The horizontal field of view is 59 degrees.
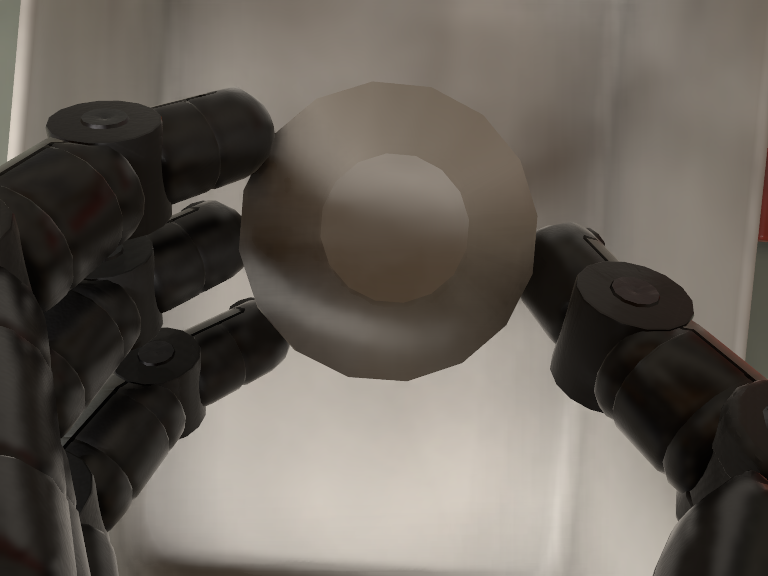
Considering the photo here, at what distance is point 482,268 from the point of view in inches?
4.44

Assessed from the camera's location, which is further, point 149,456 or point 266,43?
point 266,43

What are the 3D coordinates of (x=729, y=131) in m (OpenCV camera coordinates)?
(0.099, -0.045, 0.193)

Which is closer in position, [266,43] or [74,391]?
[74,391]

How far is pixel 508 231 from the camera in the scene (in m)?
0.116

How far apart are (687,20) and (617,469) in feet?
0.496

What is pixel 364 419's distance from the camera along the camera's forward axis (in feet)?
0.850

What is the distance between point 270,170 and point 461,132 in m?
0.034

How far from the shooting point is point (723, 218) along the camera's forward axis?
0.632ft

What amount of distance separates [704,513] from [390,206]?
61 mm

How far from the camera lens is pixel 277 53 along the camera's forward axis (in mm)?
254

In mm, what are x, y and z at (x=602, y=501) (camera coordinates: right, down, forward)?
(78, 76, 241)

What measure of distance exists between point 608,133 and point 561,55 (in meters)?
0.035

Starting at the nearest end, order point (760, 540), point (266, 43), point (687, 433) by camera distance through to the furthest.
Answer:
point (760, 540), point (687, 433), point (266, 43)

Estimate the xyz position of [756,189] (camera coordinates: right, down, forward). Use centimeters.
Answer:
(10.1, -2.7, 18.3)

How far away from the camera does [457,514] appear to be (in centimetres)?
26.2

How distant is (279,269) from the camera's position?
114mm

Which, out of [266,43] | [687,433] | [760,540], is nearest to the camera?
[760,540]

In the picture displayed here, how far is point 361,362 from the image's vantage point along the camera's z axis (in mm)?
118

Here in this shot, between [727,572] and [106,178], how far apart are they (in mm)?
89

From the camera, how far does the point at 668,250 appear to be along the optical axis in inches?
8.52

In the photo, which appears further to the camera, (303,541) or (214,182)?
(303,541)

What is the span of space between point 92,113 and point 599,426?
20.7cm
